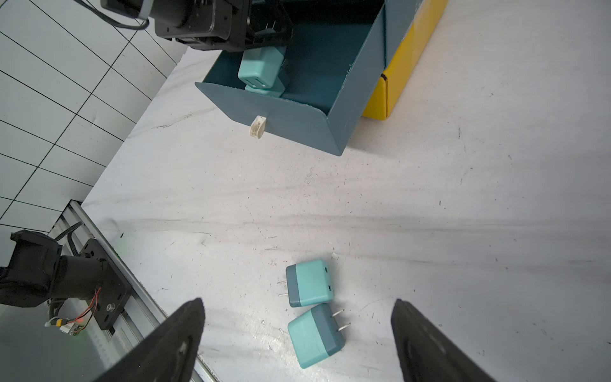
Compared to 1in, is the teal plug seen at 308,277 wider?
yes

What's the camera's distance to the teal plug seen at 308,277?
~9.2in

